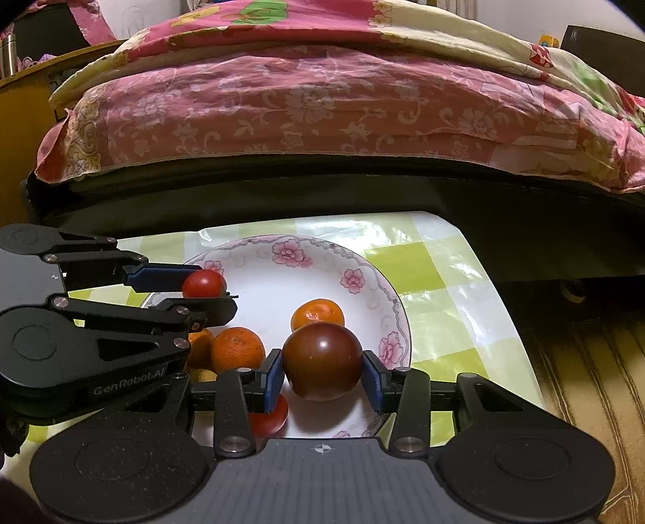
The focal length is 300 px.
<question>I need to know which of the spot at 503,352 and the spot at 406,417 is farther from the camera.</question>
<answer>the spot at 503,352</answer>
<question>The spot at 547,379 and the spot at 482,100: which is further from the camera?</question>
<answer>the spot at 547,379</answer>
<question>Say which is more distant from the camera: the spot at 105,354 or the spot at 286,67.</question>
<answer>the spot at 286,67</answer>
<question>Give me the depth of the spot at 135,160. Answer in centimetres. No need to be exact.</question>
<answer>roughly 25 centimetres</answer>
